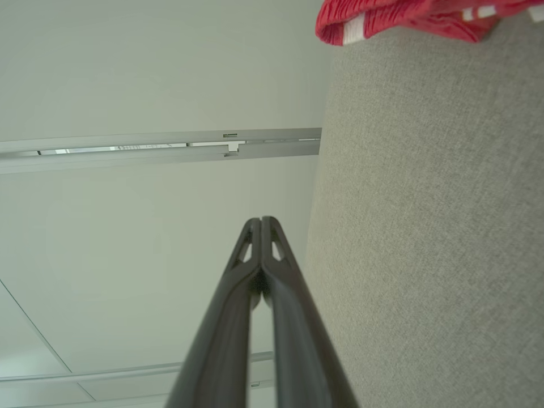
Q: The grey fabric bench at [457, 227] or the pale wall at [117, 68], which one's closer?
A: the grey fabric bench
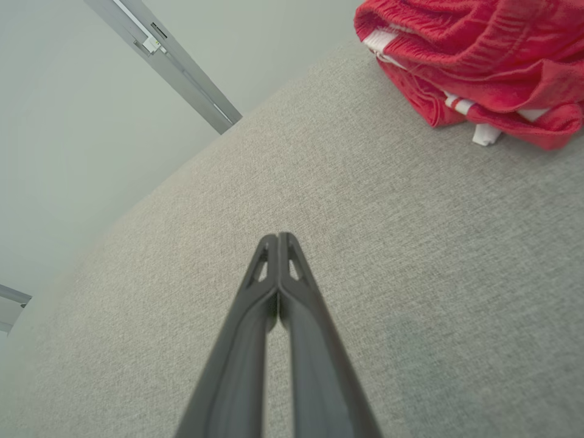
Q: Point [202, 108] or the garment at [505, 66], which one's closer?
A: the garment at [505, 66]
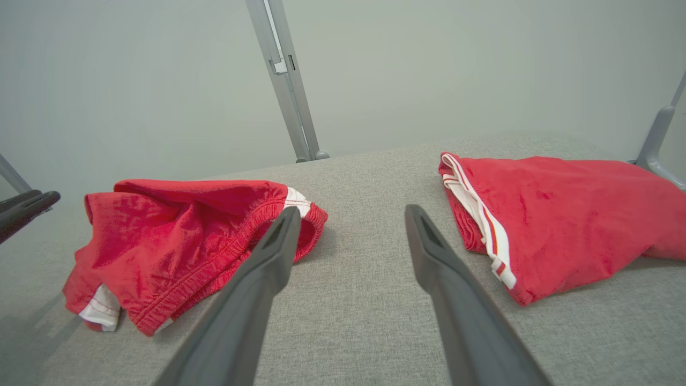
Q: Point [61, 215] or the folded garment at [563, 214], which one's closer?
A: the folded garment at [563, 214]
